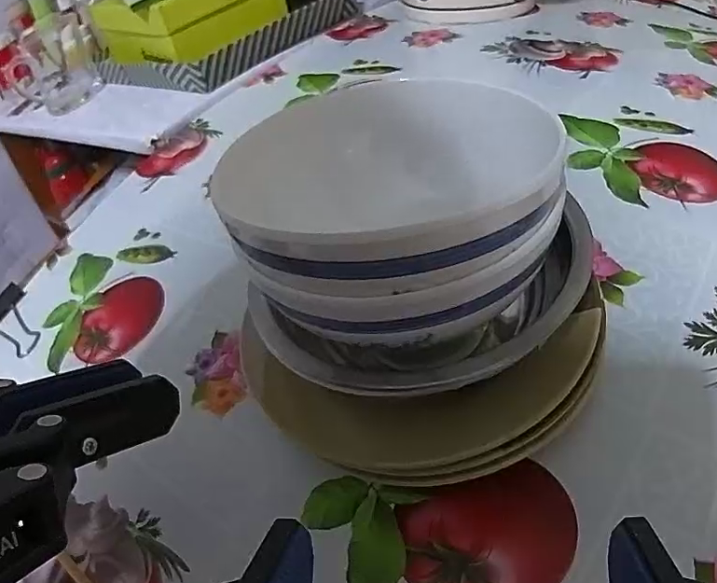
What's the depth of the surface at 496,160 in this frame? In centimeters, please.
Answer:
About 18.2 centimeters
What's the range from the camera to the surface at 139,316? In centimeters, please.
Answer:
About 31.8 centimeters
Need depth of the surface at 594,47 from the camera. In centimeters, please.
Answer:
About 45.3 centimeters
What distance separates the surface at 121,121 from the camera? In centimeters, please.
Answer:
About 55.6 centimeters
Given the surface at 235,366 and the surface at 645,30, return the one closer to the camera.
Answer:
The surface at 235,366
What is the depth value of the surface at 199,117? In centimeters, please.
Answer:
About 47.5 centimeters
